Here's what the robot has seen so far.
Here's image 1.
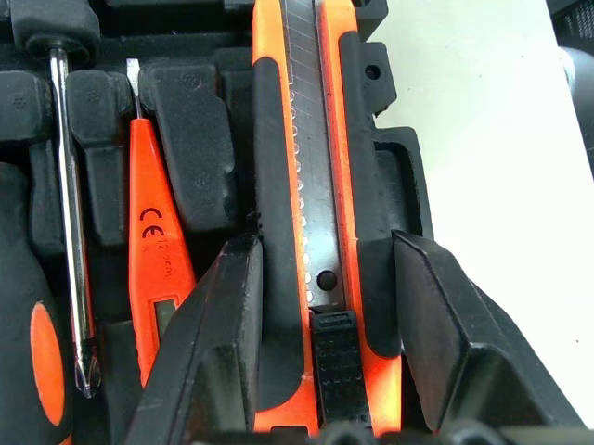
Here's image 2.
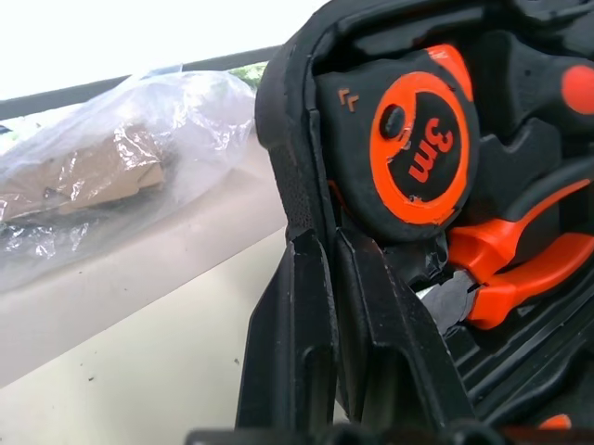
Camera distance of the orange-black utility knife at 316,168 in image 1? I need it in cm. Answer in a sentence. From the look of it, the orange-black utility knife at 316,168 in image 1 is 11 cm from the camera.
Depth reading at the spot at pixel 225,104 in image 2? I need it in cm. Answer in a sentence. The distance between the lens and the spot at pixel 225,104 in image 2 is 32 cm.
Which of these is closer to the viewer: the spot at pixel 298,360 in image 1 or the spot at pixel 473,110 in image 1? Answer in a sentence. Between the spot at pixel 298,360 in image 1 and the spot at pixel 473,110 in image 1, the one that comes first in depth is the spot at pixel 298,360 in image 1.
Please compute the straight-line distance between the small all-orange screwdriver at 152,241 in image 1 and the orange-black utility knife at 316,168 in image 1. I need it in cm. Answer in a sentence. Between the small all-orange screwdriver at 152,241 in image 1 and the orange-black utility knife at 316,168 in image 1, the distance is 5 cm.
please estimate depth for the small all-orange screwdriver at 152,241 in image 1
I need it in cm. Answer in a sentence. The small all-orange screwdriver at 152,241 in image 1 sits 9 cm from the camera.
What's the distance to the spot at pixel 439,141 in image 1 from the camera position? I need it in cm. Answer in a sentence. Looking through the camera, the spot at pixel 439,141 in image 1 is about 14 cm away.
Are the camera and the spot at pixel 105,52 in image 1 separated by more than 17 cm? no
